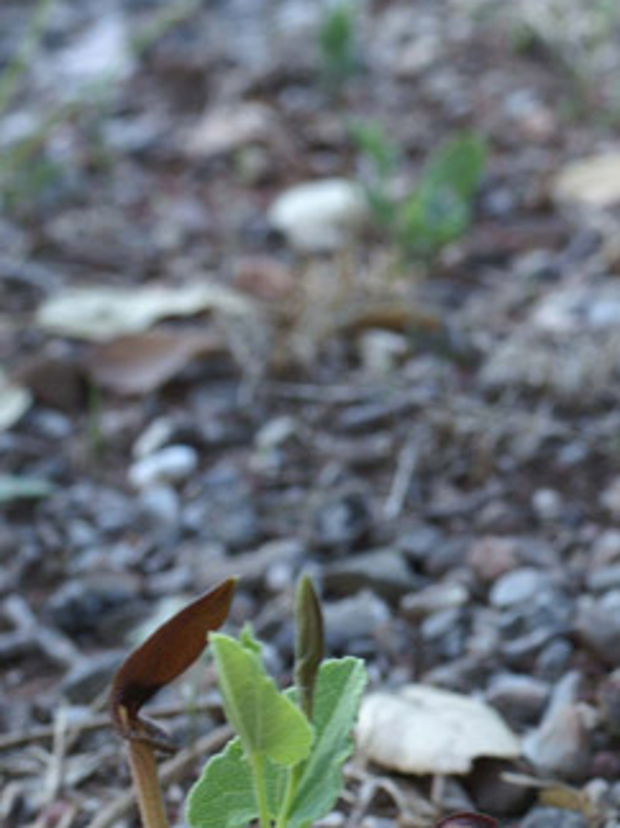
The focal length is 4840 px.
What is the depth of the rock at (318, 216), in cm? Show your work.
Opposite edges: (268, 214), (368, 214)
Real size ≈ 2.7 cm
Size in the image = 368 - 268 = 100 px
Distance = focal length · real size / size in the image = 4840 · 2.7 / 100 = 130.7 cm
